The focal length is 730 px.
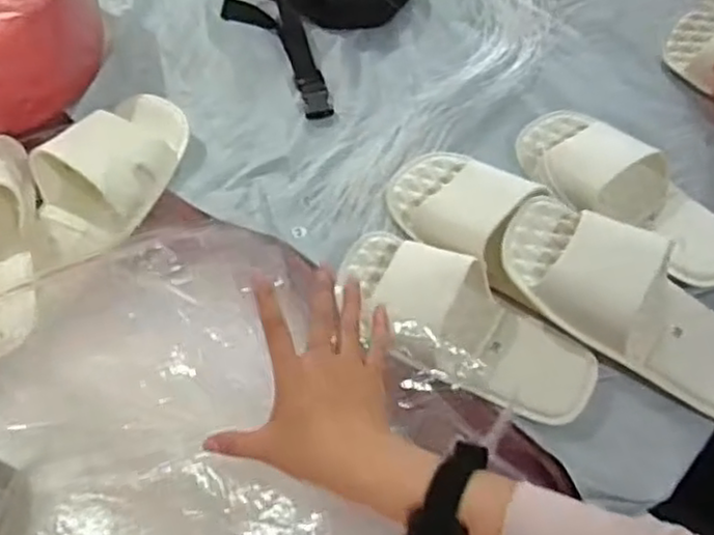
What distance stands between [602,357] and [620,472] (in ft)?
0.292

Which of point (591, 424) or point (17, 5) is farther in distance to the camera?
point (17, 5)

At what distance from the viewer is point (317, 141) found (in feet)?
2.400

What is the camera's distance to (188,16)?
844mm

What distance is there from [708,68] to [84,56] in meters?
0.637

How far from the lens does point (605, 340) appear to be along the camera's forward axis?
0.566m

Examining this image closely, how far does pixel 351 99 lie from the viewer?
0.752 m

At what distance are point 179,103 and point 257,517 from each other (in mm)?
465

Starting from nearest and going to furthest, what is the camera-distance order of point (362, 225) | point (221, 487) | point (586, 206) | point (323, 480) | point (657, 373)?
point (323, 480)
point (221, 487)
point (657, 373)
point (586, 206)
point (362, 225)

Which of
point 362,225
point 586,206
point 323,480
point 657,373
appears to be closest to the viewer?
point 323,480

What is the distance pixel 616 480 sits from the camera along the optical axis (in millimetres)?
549

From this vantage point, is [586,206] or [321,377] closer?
[321,377]

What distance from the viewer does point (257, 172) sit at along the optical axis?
72.5 cm

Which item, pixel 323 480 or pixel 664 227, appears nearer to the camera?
pixel 323 480

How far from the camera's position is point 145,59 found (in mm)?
809

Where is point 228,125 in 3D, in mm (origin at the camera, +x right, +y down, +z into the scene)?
(-133, -147, 763)

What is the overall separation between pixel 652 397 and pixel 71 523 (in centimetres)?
45.2

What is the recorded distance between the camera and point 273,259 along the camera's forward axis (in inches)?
20.70

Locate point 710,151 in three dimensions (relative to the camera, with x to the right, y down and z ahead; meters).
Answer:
(0.335, -0.110, 0.676)

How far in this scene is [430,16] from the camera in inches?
31.40

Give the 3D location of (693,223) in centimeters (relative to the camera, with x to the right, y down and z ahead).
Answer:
(29.1, -3.8, 61.7)

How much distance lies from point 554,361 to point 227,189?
350mm

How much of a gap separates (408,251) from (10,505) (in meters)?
0.360
